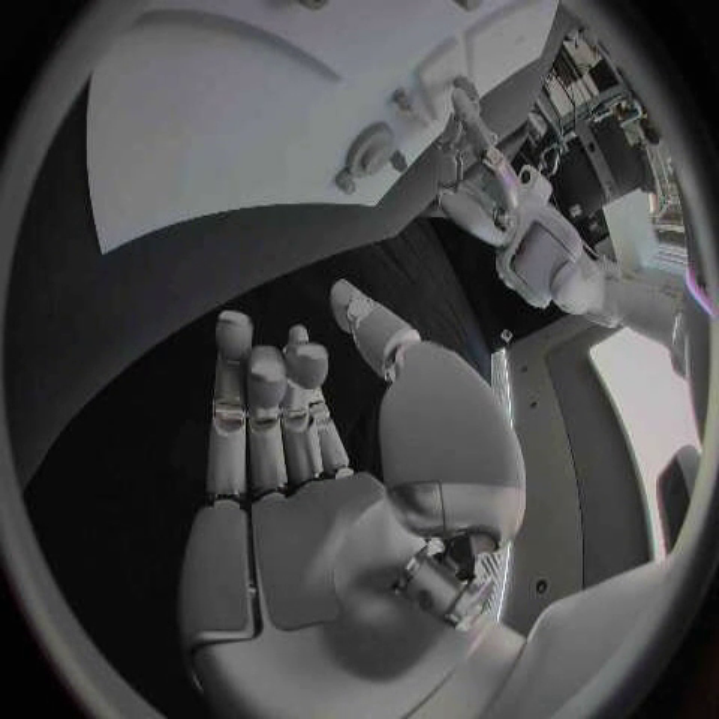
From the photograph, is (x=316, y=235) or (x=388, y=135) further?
(x=316, y=235)

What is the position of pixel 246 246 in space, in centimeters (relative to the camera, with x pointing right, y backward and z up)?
(-12.1, -19.8, 10.2)

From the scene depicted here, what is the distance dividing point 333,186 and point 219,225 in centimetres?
13.8

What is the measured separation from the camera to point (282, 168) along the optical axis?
0.450ft

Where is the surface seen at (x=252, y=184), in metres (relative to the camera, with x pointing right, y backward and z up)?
(-0.082, -0.130, 0.113)

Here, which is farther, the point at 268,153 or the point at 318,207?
the point at 318,207

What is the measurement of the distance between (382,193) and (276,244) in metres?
0.21

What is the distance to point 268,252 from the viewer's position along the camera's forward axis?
0.805ft

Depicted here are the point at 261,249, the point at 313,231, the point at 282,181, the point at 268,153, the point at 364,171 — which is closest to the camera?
the point at 268,153

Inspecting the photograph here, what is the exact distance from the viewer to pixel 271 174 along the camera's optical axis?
0.444 ft

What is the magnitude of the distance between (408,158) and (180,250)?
323mm

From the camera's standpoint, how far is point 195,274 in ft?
0.53

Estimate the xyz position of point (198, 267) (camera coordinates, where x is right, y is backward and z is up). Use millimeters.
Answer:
(-154, -159, 73)

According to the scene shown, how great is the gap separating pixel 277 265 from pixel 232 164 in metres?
0.20

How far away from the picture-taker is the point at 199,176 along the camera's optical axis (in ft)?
0.29

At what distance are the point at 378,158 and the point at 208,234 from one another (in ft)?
0.59

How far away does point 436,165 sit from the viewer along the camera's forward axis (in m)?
0.36

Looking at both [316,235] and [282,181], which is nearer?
[282,181]

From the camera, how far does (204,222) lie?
126mm

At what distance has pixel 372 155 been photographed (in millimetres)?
171

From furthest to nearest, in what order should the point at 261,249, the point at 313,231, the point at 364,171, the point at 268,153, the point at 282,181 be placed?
the point at 313,231 > the point at 261,249 > the point at 364,171 > the point at 282,181 > the point at 268,153

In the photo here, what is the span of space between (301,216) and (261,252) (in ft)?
0.21

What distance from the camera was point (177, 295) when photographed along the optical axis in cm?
15.9
